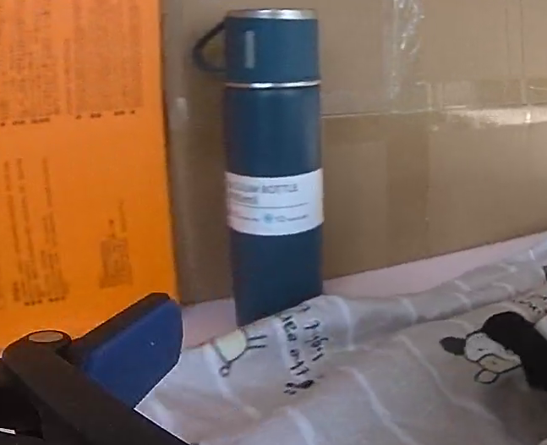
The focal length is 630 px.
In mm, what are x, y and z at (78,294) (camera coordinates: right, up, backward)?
(-140, -53, -436)

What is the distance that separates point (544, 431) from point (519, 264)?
235 mm

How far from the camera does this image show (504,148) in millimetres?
579

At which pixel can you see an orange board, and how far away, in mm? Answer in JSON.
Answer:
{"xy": [24, 119], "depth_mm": 393}

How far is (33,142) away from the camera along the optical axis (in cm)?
40.0

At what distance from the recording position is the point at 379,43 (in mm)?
497

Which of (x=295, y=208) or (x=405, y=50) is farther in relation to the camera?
(x=405, y=50)

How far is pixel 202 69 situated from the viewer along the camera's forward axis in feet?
1.434

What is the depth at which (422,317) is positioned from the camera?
1.354 feet

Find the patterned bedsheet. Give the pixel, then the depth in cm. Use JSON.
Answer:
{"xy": [385, 365], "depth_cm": 33.9}

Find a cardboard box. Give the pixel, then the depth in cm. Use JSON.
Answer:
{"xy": [428, 103], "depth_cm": 53.3}

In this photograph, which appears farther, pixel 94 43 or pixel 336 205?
pixel 336 205

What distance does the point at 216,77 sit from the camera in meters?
0.449

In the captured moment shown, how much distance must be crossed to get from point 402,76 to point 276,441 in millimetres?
342

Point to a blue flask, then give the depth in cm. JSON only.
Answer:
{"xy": [272, 162], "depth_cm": 40.5}

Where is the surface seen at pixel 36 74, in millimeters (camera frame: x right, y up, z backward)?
(-159, 92, -390)

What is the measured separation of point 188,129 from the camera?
451 mm

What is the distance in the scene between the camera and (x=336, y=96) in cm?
49.3

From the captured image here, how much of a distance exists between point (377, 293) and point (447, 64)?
0.687 ft

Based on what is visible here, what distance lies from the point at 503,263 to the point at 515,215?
0.114 meters

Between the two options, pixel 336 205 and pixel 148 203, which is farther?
pixel 336 205
